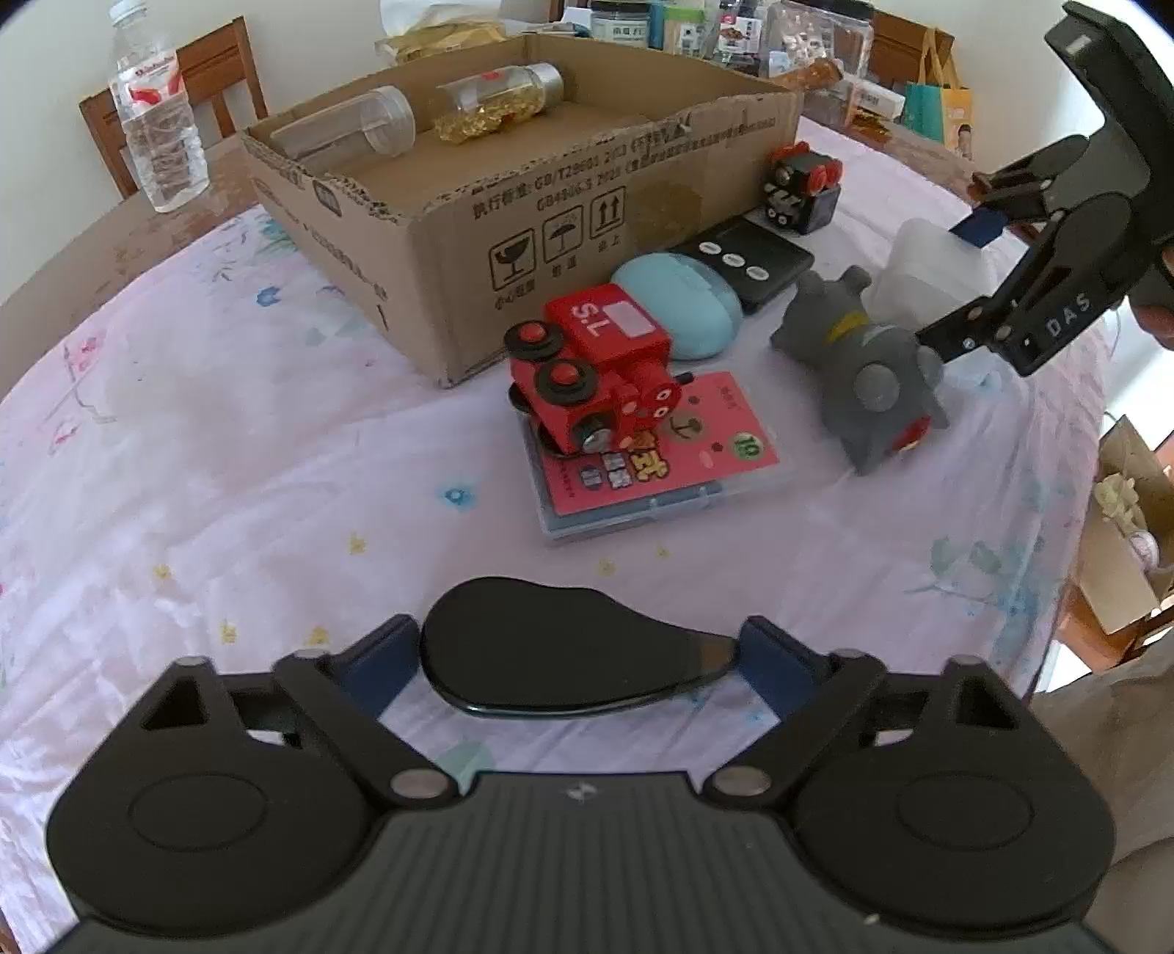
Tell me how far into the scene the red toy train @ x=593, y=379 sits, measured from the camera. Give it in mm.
About 154 millimetres.
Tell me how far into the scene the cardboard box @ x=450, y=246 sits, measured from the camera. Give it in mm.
About 154 millimetres.
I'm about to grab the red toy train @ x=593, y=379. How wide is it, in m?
Maybe 0.049 metres.
